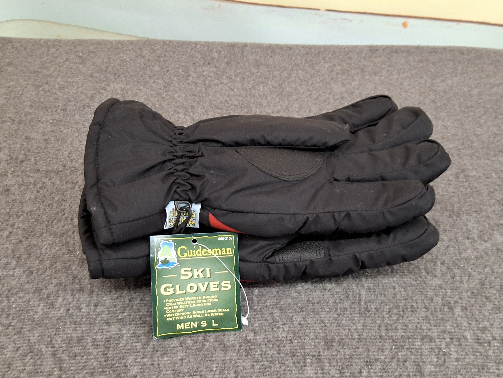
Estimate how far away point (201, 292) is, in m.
0.260
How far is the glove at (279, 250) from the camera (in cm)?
31.1
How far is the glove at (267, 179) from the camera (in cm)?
29.4
